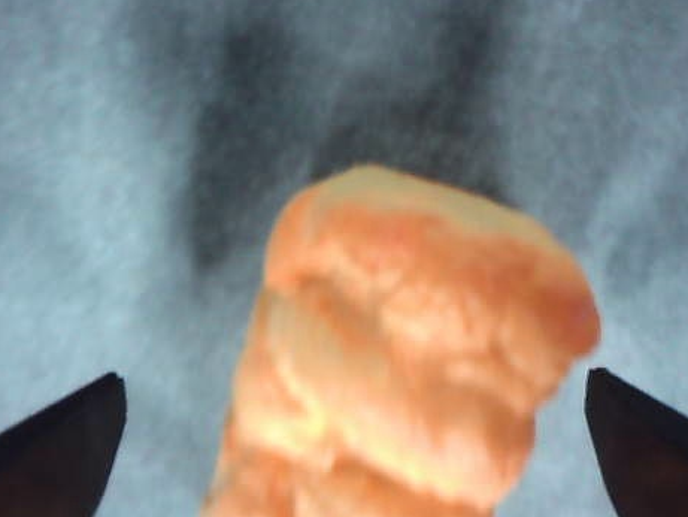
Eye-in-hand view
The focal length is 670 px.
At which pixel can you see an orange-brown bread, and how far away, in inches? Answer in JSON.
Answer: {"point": [403, 369], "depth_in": 4.1}
